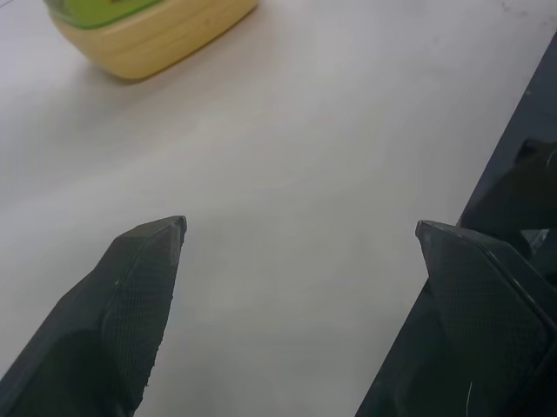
[INFO] pixel (469, 287) camera depth: 75 mm
[INFO] closest to lens, pixel (151, 243) or pixel (100, 43): Pixel (151, 243)
[INFO] pixel (221, 53) to pixel (151, 243) dist: 181 mm
[INFO] camera distance difference pixel (221, 53) vs pixel (517, 287): 157 mm
[INFO] pixel (500, 129) camera distance: 160 mm
[INFO] pixel (475, 197) distance to camera: 143 mm
